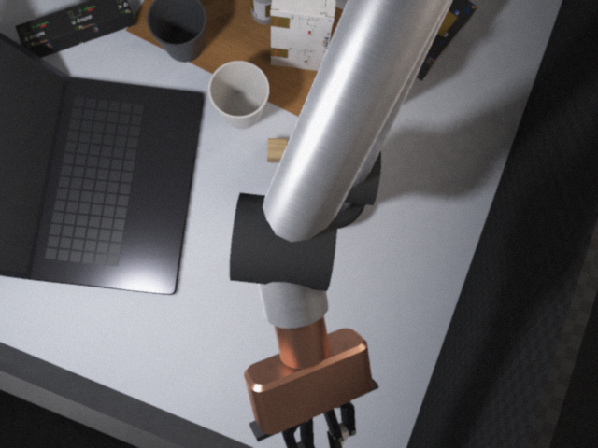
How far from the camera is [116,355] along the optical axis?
0.85m

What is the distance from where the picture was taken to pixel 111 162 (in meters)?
0.89

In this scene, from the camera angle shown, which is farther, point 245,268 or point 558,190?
point 558,190

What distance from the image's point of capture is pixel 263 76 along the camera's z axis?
2.785 feet

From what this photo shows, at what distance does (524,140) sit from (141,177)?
0.60 meters

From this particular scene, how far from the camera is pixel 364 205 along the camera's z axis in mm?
879

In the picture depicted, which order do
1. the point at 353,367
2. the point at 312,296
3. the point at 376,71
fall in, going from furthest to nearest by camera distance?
the point at 353,367, the point at 312,296, the point at 376,71

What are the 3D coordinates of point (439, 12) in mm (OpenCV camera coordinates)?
(89, -134, 356)

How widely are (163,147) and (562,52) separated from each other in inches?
25.21

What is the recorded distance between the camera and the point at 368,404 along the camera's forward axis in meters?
0.86

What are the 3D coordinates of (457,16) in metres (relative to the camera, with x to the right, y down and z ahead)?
(0.252, -0.331, 0.899)

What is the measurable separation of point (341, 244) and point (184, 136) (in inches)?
11.99

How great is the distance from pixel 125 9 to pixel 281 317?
2.139 ft

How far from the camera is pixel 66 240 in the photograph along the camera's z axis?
86.8cm

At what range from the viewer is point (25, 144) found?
0.84 m

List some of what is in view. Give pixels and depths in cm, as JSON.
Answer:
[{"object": "laptop", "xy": [92, 176], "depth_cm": 88.7}, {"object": "cup", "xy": [178, 27], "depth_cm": 94.2}]

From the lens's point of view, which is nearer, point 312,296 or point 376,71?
point 376,71

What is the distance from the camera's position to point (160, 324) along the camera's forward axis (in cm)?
86.5
